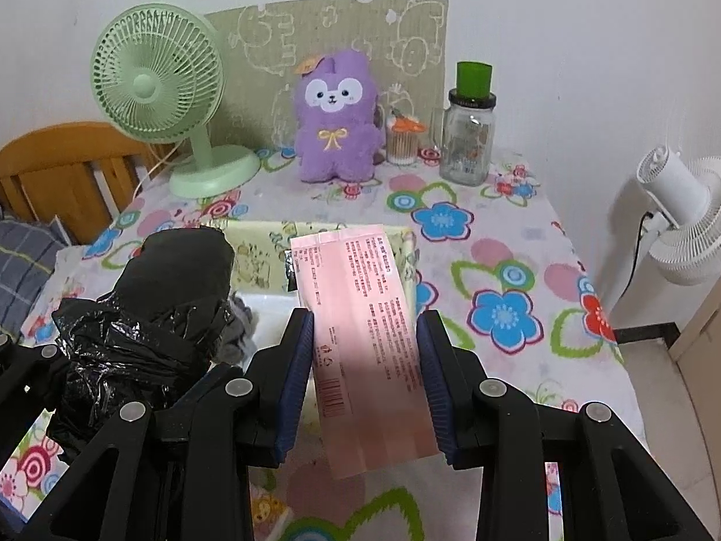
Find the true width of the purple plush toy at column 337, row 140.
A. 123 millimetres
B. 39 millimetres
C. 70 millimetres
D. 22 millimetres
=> A. 123 millimetres
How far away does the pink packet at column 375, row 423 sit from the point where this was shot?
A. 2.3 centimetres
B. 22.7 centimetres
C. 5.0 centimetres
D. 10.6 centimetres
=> D. 10.6 centimetres
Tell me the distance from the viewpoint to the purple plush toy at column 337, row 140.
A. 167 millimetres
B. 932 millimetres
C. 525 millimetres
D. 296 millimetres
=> C. 525 millimetres
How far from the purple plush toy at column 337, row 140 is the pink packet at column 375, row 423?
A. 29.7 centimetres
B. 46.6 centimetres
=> B. 46.6 centimetres
